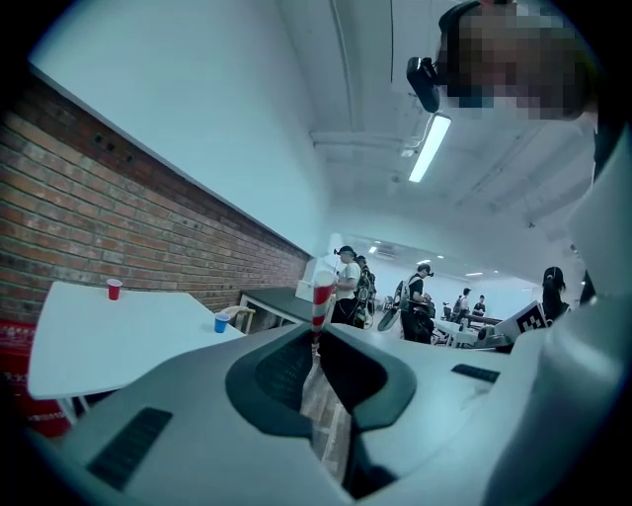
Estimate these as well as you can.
The z-distance from the camera to pixel [214, 210] is 1.0 meters.
Measured in 3D, the distance from pixel [224, 144] to pixel [348, 138] is 1.6 meters.
The distance between the lens and pixel [348, 138] is 1.7 meters.
The distance between the lens and pixel [275, 275] is 2.1 meters.
With pixel [273, 252] set to zero depth, pixel [431, 284] sits at 2.3 meters.
Pixel [353, 284] and pixel [224, 144] differ in depth, and the closer of them is pixel [224, 144].
